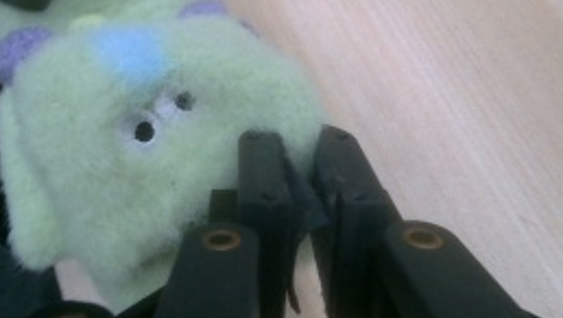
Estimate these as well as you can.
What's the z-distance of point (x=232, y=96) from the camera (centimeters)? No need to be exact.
9
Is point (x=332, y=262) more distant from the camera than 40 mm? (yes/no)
Yes.
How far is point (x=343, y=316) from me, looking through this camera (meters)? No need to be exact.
0.08
